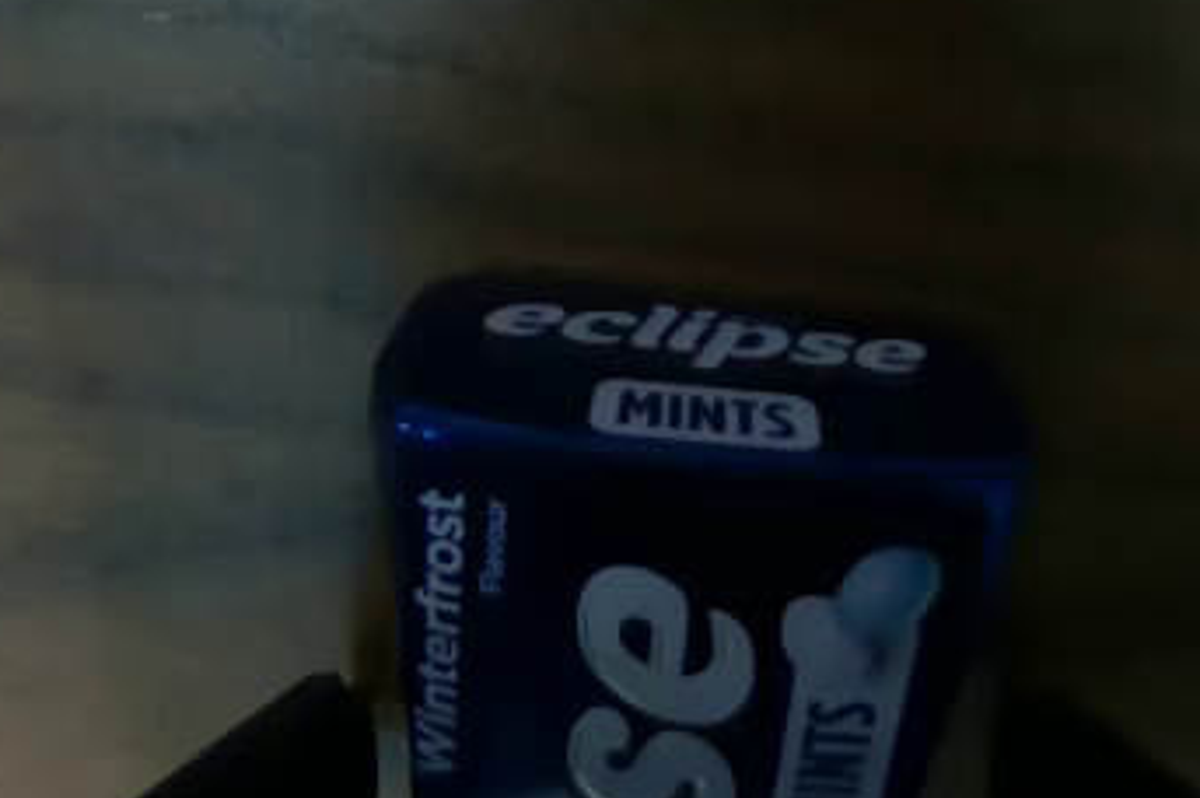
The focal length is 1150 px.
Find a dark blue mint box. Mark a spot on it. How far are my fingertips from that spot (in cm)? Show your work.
Where the fingertips would meet: pixel (700, 689), depth: about 9.9 cm
Dark blue mint box: pixel (708, 477), depth: about 6.5 cm
Ahead = object depth - fingertip depth = 6.5 - 9.9 = -3.4 cm
Right of the fingertips: about 0.0 cm
Down from the fingertips: about -2.3 cm
Straight-line distance = sqrt(ahead^2 + right^2 + down^2) = sqrt((-3.4)^2 + 0.0^2 + (-2.3)^2) = 4.1 cm
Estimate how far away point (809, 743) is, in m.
0.070
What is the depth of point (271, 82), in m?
0.078
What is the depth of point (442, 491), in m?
0.066
